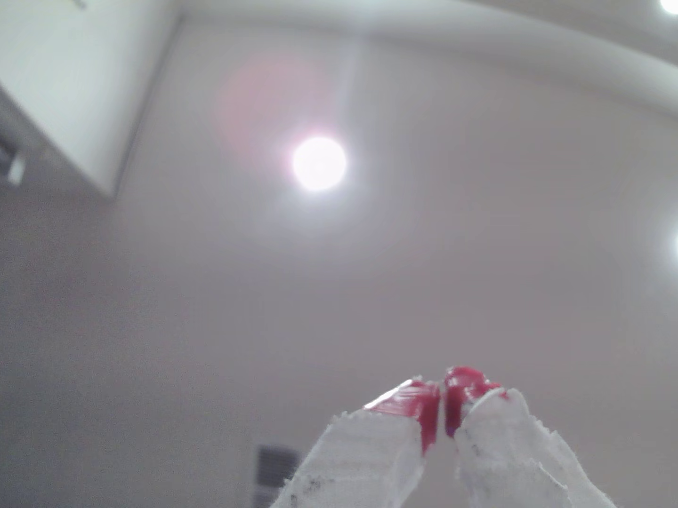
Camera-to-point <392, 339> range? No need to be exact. 83 cm.
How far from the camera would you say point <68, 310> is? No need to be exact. That's 81 cm.
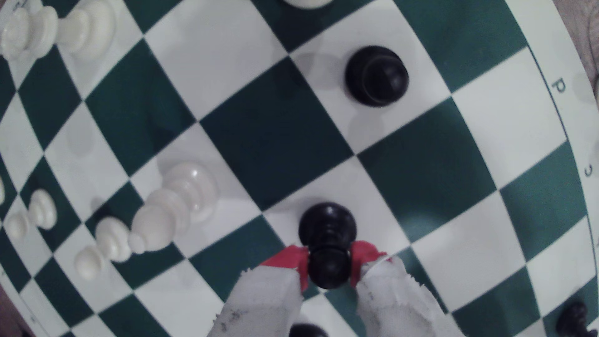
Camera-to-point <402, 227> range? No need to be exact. 13 cm.
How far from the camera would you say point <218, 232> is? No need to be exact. That's 13 cm.
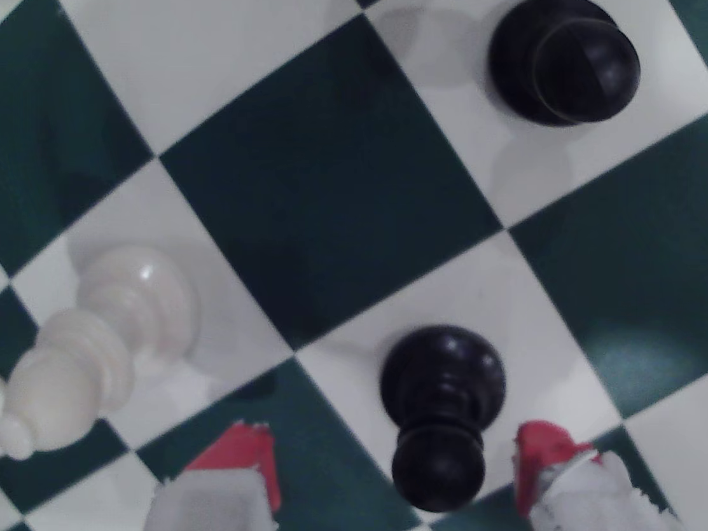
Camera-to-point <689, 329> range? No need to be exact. 11 cm.
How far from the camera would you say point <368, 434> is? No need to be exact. That's 12 cm.
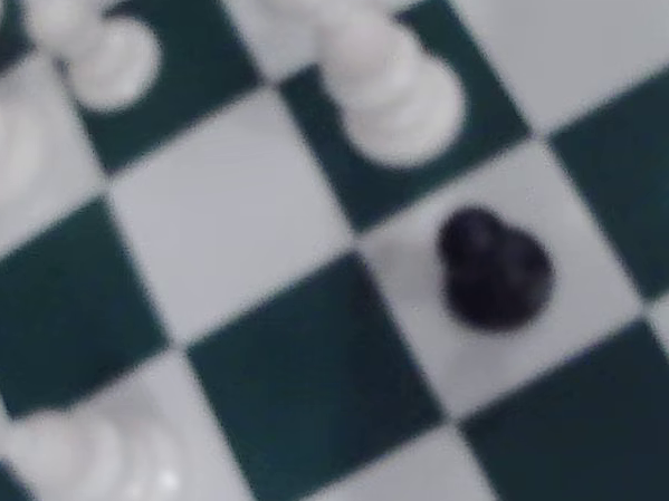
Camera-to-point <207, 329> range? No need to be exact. 25 cm.
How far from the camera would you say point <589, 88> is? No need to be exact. That's 24 cm.
